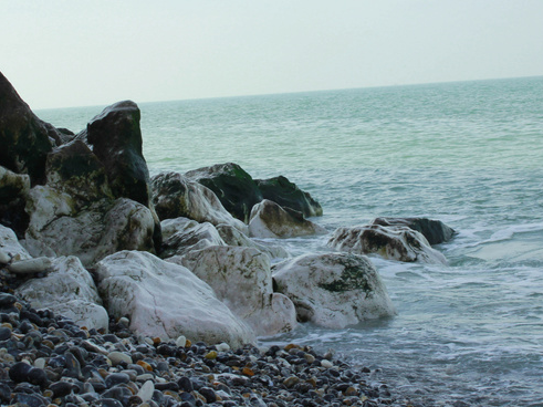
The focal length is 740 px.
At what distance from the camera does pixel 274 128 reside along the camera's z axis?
47.6 meters

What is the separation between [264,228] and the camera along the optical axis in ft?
43.8

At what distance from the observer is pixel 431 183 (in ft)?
62.5

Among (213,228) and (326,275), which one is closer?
(326,275)

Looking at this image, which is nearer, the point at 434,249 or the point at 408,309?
the point at 408,309

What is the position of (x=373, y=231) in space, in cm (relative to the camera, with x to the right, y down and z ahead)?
(153, 43, 1111)

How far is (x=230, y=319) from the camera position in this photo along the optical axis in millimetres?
6533

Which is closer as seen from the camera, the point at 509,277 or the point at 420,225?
the point at 509,277

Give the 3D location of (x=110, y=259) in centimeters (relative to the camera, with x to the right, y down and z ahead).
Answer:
(-155, 54, 708)

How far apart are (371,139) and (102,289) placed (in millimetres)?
27204

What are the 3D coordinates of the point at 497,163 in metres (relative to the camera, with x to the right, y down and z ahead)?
(6.69, -1.20, 21.84)

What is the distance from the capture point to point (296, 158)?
1077 inches

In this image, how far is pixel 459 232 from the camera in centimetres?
1306

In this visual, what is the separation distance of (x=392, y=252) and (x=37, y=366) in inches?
296

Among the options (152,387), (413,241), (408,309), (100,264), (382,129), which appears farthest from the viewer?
(382,129)

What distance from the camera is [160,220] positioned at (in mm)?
10733

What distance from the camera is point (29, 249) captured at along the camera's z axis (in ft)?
27.4

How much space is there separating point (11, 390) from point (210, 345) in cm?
267

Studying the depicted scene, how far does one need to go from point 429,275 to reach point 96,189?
4534mm

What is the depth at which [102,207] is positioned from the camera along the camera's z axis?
9068mm

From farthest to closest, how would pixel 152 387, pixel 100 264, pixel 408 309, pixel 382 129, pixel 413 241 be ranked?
pixel 382 129, pixel 413 241, pixel 408 309, pixel 100 264, pixel 152 387

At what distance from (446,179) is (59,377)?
16615mm

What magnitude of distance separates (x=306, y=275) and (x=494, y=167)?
1443 cm
